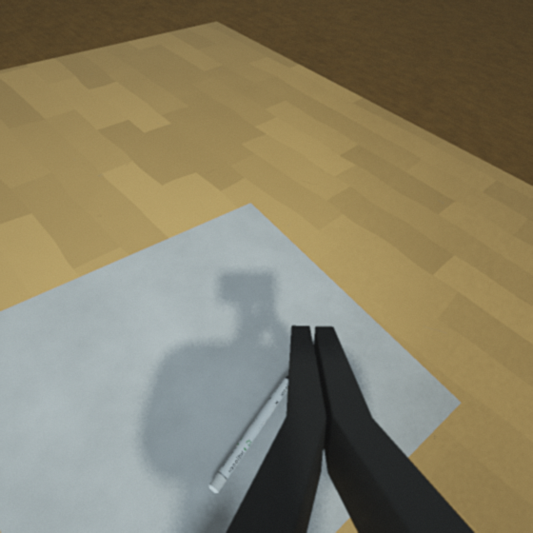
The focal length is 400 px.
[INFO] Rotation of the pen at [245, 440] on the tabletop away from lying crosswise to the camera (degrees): 56°
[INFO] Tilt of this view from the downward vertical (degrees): 41°
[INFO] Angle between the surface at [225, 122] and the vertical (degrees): 90°
